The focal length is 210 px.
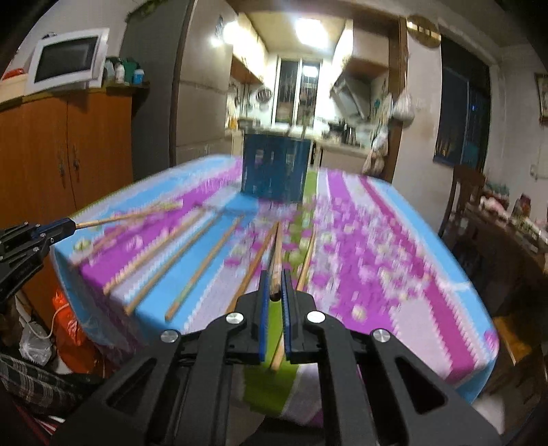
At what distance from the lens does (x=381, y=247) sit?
12.33 inches

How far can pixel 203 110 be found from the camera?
3.429ft

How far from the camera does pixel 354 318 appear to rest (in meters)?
0.187

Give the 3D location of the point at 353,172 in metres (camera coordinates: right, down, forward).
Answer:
(0.698, -0.488, 1.757)

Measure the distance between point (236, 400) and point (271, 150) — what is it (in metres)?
0.409

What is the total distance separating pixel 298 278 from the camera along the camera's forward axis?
9.31 inches

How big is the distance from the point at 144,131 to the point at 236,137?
3.518ft

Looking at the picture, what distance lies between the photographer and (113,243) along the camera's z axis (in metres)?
0.247

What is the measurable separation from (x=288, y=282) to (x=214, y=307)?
11.2 centimetres

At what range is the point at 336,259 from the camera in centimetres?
27.6

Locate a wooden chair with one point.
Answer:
(465, 199)

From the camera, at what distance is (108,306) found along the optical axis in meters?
0.178

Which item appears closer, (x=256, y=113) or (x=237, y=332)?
(x=237, y=332)

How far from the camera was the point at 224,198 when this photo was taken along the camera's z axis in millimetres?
431

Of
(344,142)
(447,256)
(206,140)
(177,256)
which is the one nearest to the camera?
(177,256)

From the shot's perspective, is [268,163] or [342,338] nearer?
[342,338]

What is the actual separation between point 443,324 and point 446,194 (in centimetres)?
187.7

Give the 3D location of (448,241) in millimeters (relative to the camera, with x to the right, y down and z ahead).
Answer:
(1548, 130, 1401)
